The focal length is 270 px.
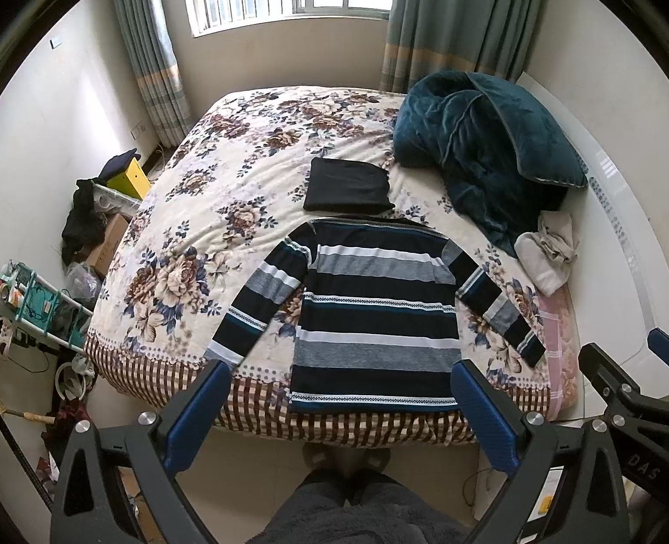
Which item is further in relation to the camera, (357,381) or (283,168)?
(283,168)

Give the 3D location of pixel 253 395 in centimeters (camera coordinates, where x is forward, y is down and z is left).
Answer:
(61.4, 31.5, 21.1)

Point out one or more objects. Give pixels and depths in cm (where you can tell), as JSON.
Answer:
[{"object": "crumpled white cloth", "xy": [549, 253], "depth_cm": 77.6}, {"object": "folded black garment", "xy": [347, 191], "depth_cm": 93.2}, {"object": "floral cover", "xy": [185, 266], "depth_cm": 80.4}, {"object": "striped long-sleeved sweater", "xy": [375, 314], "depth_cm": 72.4}, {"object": "rack", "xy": [41, 301]}]

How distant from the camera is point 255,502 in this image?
0.824 metres

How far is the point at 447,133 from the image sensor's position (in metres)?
0.916

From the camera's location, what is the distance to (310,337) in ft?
2.256

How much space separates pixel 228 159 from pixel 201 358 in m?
0.870

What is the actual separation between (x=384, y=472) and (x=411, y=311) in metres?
0.758

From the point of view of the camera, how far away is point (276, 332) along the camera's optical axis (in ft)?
2.321

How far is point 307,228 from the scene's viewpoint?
2.826 feet

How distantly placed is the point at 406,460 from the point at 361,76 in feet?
7.368

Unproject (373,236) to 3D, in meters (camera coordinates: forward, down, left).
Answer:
(0.856, -0.114, -0.125)

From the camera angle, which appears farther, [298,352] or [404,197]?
[404,197]

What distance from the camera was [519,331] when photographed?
70.8cm

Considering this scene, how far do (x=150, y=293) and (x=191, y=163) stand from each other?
682 millimetres

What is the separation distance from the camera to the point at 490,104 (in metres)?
0.838

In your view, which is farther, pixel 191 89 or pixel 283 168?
pixel 191 89

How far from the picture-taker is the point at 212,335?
693 mm
